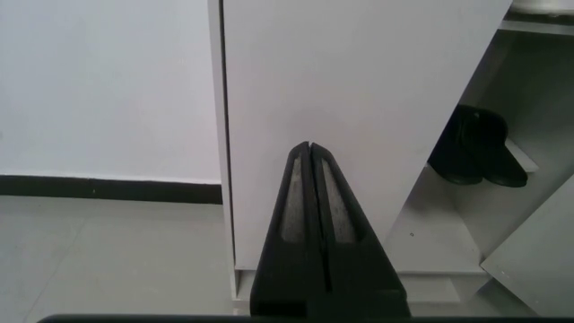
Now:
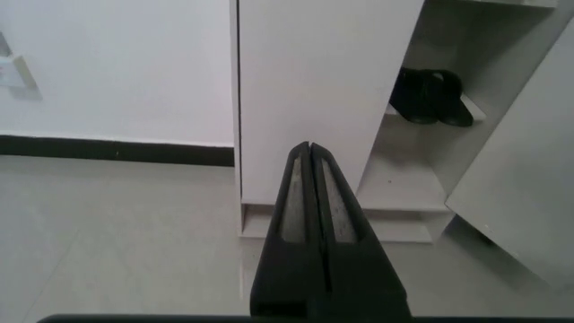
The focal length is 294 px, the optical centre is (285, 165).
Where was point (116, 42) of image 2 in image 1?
[83, 70]
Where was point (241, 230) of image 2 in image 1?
[236, 293]
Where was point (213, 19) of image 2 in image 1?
[199, 43]
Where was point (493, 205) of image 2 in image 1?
[549, 281]
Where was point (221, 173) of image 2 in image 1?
[214, 214]
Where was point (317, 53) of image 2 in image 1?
[334, 110]
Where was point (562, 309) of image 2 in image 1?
out of view
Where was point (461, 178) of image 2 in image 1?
[504, 241]
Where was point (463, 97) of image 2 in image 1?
[507, 142]
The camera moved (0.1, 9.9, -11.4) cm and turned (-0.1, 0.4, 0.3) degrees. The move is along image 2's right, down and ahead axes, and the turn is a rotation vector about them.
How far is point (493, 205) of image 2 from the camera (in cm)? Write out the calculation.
Same point in image 1: (549, 281)
Lens distortion: small
With the camera's turn undone = (549, 281) rotated by (0.1, -0.4, -0.3) degrees = (546, 278)
Parallax in y = 278 − 205 = 73 px
Pixels from centre = 278 − 165 = 113 px
Depth = (focal length × move down − pixels from centre × move ahead) / parallax = (294 × 9.9 − 113 × (-11.4)) / 73 = (2910.6 − (-1288.2)) / 73 = 4198.8 / 73 = 57.5 cm
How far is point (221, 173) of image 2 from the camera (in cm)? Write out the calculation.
Same point in image 1: (214, 214)
Lens distortion: small
With the camera's turn undone = (214, 214) rotated by (0.1, -0.4, -0.3) degrees = (212, 214)
Parallax in y = 214 − 173 = 41 px
Pixels from centre = 214 − 165 = 49 px
Depth = (focal length × move down − pixels from centre × move ahead) / parallax = (294 × 9.9 − 49 × (-11.4)) / 41 = (2910.6 − (-558.6)) / 41 = 3469.2 / 41 = 84.6 cm
